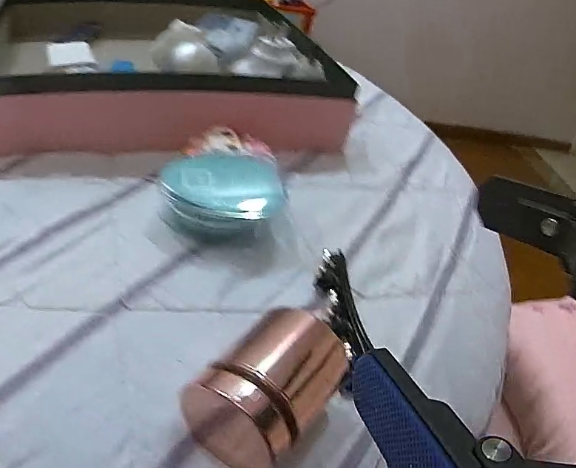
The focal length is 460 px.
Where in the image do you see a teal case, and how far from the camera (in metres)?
(220, 197), 0.237 metres

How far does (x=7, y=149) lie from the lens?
251 mm

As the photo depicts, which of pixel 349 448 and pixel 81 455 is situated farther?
pixel 349 448

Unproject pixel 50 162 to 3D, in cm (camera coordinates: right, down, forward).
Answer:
(-14.9, -4.6, 26.0)

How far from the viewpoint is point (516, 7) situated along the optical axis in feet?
6.12

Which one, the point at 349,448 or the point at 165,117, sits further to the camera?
the point at 165,117

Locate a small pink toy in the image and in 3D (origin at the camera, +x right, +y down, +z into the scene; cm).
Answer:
(228, 143), at (-3.7, -5.7, 28.4)

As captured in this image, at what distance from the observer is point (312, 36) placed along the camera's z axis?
1612mm

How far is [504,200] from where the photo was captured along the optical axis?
143mm

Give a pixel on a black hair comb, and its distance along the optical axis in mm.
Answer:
[339,301], 228 mm

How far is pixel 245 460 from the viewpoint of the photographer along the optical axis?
154mm

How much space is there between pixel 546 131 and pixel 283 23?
2853 millimetres

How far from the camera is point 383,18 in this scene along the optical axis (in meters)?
1.67

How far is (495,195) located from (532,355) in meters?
0.42

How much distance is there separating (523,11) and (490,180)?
2.37 meters

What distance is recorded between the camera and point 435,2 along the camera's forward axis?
1705 millimetres

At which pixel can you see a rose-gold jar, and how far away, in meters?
(268, 404), 0.146 meters

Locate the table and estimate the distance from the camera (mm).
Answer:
[24,297], 185 mm

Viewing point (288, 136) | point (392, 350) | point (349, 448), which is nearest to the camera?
point (349, 448)

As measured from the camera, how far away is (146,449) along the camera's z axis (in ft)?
0.51

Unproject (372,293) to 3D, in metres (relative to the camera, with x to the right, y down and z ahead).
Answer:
(0.048, 0.032, 0.251)

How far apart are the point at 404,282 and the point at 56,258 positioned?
0.636 feet
